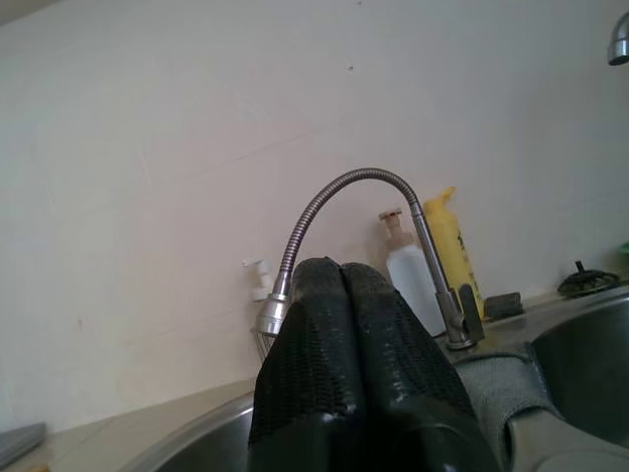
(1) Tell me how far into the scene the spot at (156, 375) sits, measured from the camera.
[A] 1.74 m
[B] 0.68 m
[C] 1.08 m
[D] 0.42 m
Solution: [B] 0.68 m
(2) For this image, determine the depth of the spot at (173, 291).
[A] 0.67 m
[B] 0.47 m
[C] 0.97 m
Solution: [A] 0.67 m
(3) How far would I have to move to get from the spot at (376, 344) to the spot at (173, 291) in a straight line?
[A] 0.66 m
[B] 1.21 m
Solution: [A] 0.66 m
